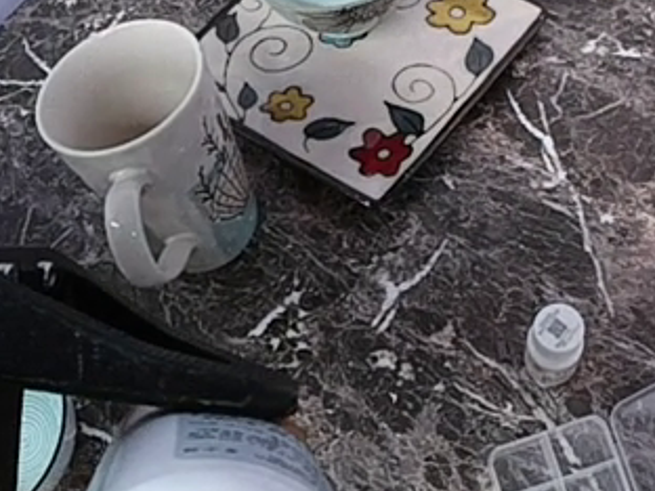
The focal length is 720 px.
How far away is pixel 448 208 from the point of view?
1.430 feet

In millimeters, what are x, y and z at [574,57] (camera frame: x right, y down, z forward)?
(176, -132, 480)

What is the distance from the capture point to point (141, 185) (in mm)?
327

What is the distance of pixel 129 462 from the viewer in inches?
4.22

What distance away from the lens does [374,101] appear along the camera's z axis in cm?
47.5

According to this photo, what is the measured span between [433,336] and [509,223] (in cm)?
8.5

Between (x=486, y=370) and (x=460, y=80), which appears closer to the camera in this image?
(x=486, y=370)

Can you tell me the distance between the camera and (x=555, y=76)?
1.554 ft

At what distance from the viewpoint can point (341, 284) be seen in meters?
0.422

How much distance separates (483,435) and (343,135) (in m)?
0.209

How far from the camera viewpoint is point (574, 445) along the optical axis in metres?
0.352

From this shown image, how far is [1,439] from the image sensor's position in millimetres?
161

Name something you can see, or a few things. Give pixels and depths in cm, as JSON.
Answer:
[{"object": "patterned square plate", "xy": [441, 53], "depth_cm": 48.5}, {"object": "white mug", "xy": [150, 139], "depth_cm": 32.0}, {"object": "small white-capped bottle", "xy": [551, 338], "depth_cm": 33.4}]

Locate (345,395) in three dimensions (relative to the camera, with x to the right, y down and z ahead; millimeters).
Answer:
(10, 81, 387)

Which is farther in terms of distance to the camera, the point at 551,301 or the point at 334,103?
the point at 334,103

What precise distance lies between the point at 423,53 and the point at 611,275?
0.657ft

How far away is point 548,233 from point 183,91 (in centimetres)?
22.4

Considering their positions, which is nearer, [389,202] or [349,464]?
[349,464]
